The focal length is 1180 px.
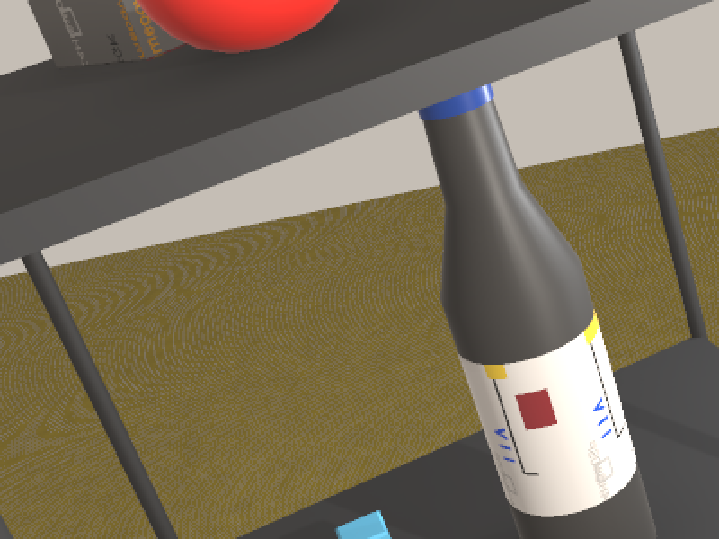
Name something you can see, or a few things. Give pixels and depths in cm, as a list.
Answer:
- bottle (534, 358): 46.3 cm

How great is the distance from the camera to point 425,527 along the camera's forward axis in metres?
0.592

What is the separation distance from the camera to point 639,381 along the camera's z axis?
651 millimetres

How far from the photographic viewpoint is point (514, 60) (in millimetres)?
302

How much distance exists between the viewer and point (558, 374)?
1.531ft

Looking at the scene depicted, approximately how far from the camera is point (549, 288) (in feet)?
1.500

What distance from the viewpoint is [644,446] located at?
1.933 feet

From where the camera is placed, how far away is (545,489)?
1.599 ft

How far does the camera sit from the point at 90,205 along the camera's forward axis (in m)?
0.289

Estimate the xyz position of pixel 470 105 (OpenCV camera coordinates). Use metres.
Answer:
(0.042, -0.062, 0.444)
